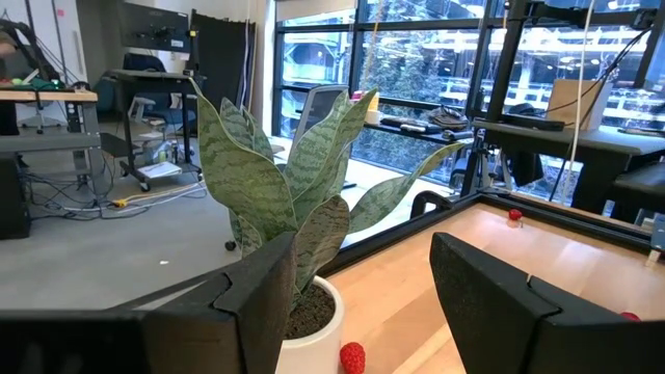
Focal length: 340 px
Would the potted spiky plant near (277, 202) need a longer hook than the red berry near (351, 352) to pull it in to the camera?
[A] no
[B] yes
[A]
Imagine walking toward the camera from a point far beyond both objects along its line of sight. Which would you reach first, the potted spiky plant near (277, 202) or the red berry near (351, 352)?
[A] the potted spiky plant
[B] the red berry
[B]
